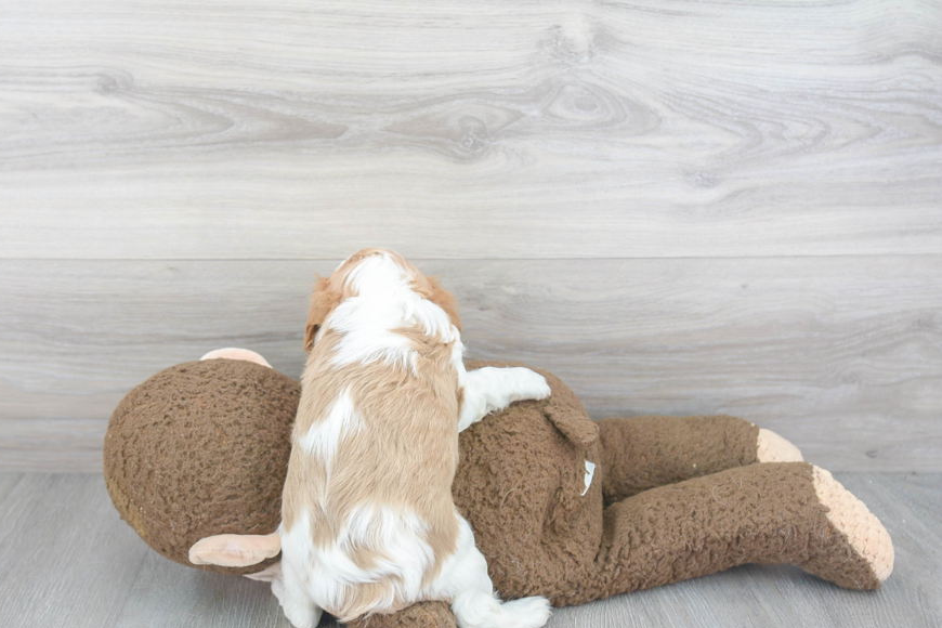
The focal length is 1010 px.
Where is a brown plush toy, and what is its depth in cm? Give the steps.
Position in the image: (506, 491)
Opposite edges: (105, 463), (885, 534)
Size in the image = sqrt((885 - 105)**2 + (534 - 463)**2) = 783 px
Actual size ~ 62.2 cm
Distance from the camera = focal length * actual size / size in the image = 1010 * 62.2 / 783 = 80.2 cm
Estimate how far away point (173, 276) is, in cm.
94.6
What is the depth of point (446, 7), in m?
0.877
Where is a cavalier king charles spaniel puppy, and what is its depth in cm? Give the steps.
Position in the image: (382, 460)
Opposite edges: (373, 613), (392, 252)
Size in the image = sqrt((392 - 373)**2 + (613 - 252)**2) = 361 px
Actual size ~ 26.1 cm
Distance from the camera = focal length * actual size / size in the image = 1010 * 26.1 / 361 = 73.0 cm
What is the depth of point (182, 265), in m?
0.942
